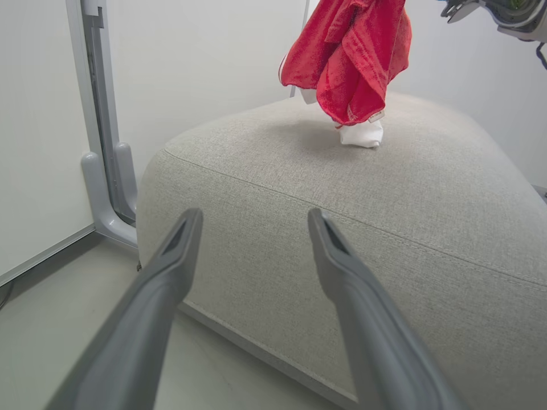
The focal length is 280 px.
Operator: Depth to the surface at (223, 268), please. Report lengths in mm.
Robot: It's about 355 millimetres away.
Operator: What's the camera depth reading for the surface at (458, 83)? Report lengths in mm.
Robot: I'd say 1062 millimetres.
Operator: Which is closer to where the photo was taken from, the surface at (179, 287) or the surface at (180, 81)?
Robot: The nearer one is the surface at (179, 287).
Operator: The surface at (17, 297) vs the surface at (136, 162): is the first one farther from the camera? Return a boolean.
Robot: False
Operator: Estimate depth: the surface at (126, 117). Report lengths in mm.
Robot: Roughly 607 millimetres.
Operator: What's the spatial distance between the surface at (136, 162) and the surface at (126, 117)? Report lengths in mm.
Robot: roughly 116 millimetres
